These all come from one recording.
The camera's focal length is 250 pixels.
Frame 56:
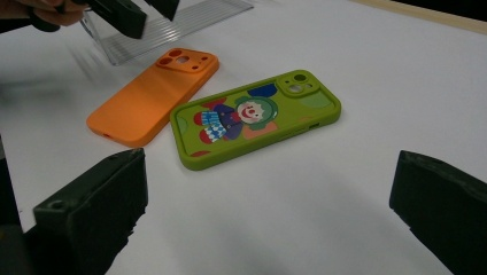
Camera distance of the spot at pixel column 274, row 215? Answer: 175 mm
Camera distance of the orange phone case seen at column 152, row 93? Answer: 265 mm
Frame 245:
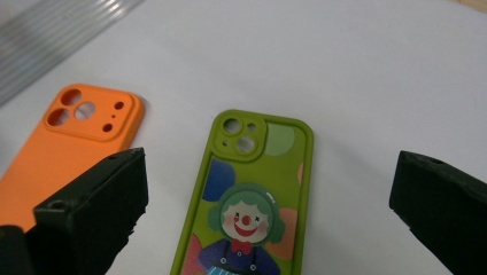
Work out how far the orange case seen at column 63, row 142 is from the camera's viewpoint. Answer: 187 mm
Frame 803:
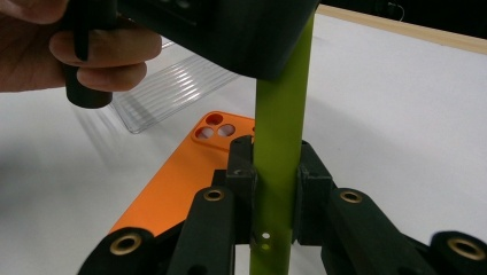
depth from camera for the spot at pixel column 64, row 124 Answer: 286 mm
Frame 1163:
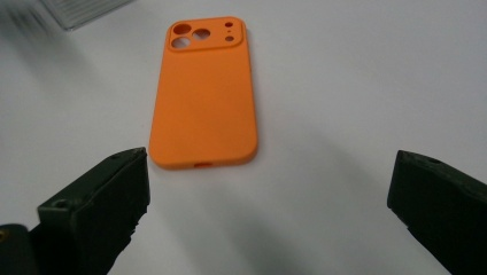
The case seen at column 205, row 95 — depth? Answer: 192 mm
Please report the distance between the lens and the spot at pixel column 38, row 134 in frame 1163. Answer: 199 mm
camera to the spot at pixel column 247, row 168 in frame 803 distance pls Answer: 79 mm
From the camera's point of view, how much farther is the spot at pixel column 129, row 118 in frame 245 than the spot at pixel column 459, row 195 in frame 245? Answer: 131 mm
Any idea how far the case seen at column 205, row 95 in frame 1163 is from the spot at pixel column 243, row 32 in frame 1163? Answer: 78 mm
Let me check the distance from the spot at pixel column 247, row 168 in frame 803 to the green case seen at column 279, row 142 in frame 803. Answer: 13 mm
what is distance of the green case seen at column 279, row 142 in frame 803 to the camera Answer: 76 mm
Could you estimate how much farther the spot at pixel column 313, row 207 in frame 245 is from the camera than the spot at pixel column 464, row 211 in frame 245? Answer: 107 mm
